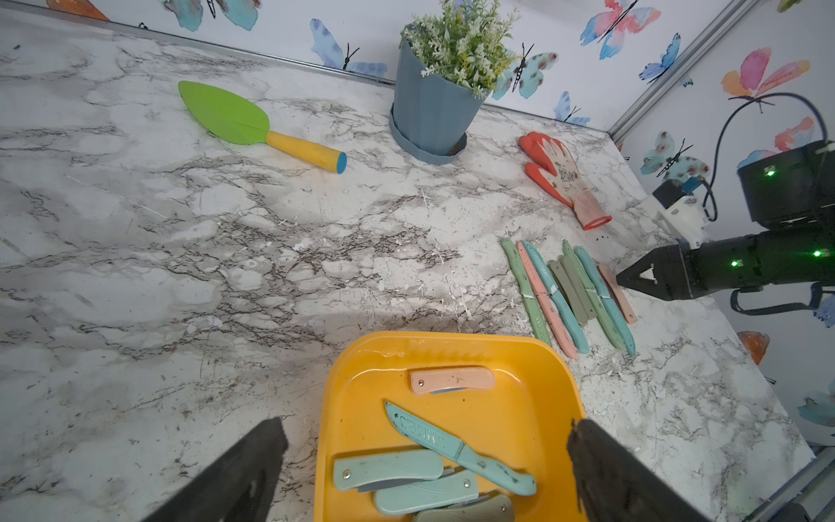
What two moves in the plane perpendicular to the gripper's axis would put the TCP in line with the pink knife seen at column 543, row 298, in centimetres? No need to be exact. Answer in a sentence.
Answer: The sideways and vertical offset from the gripper's axis to the pink knife seen at column 543, row 298 is 17 centimetres to the right and 13 centimetres down.
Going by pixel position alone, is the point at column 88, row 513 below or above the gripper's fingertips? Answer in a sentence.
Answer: In the photo, the point at column 88, row 513 is below the gripper's fingertips.
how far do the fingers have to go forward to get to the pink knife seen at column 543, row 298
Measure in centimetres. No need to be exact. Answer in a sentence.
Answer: Along the tool axis, the pink knife seen at column 543, row 298 sits beyond the tool tip by 28 centimetres.
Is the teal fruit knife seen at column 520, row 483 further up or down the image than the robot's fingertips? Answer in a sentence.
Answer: The teal fruit knife seen at column 520, row 483 is further down in the image.
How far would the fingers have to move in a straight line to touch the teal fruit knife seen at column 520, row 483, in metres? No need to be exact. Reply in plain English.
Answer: Straight-line range from the fingertips to the teal fruit knife seen at column 520, row 483: 0.25 metres.
